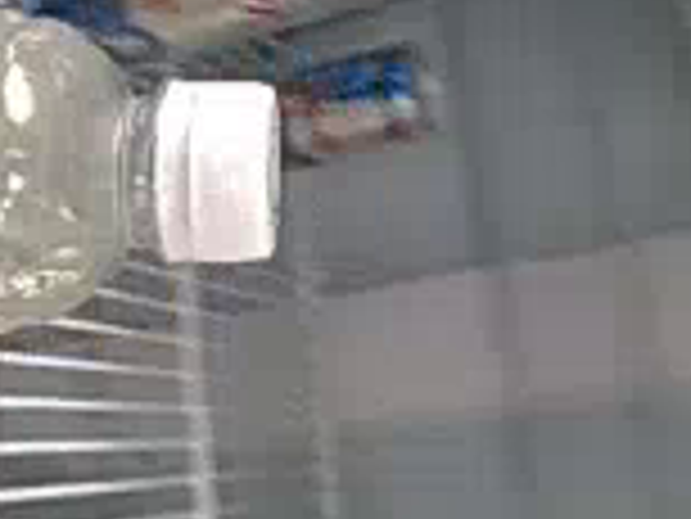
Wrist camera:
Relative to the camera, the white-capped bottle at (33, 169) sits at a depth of 14.0 cm.
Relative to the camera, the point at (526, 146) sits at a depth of 65.1 cm.
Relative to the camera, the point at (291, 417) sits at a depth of 66.0 cm.
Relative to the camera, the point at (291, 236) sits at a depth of 68.2 cm.
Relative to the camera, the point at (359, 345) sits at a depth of 65.5 cm.
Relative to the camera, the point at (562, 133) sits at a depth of 64.3 cm.
